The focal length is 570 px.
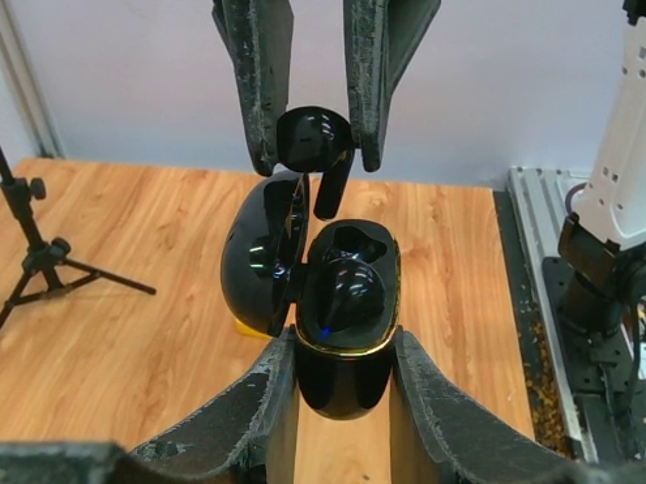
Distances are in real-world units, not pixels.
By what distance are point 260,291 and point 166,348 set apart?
51.6cm

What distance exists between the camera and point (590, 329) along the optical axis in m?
0.588

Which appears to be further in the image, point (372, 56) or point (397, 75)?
point (397, 75)

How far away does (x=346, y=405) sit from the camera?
123mm

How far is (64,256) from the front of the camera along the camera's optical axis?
0.624m

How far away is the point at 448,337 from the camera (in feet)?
1.984

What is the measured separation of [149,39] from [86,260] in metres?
0.317

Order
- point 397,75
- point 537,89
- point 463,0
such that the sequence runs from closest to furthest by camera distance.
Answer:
point 397,75
point 463,0
point 537,89

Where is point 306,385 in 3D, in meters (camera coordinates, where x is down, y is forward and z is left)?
(0.032, 0.125, 0.004)

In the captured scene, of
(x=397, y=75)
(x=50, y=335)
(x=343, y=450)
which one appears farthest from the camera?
(x=50, y=335)

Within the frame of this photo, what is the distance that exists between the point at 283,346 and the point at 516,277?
621 millimetres

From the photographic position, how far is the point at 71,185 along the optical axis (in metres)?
0.824

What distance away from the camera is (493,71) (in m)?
0.767

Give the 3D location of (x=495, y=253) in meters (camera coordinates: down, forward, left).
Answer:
(0.015, 0.709, -0.220)

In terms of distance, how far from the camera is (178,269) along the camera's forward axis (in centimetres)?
69.0

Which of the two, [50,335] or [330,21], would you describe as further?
[330,21]

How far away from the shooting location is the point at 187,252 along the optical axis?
28.06 inches

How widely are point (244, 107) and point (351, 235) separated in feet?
0.126

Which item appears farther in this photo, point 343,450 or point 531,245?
point 531,245

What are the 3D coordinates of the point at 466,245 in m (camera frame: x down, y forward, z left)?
(0.005, 0.722, -0.186)

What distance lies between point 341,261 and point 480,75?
720 mm

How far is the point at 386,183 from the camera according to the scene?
0.828 meters

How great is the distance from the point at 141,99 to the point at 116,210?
0.185 metres
